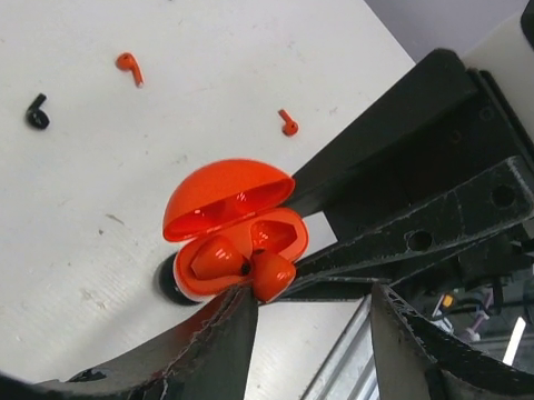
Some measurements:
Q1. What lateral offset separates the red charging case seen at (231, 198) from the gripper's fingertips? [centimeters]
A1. left by 2.5 centimeters

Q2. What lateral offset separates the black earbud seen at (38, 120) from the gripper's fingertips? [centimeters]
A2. left by 22.3 centimeters

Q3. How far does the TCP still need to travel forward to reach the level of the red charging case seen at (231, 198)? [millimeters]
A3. 18 millimeters

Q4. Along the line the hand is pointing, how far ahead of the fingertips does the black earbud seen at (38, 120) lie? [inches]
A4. 8.4 inches

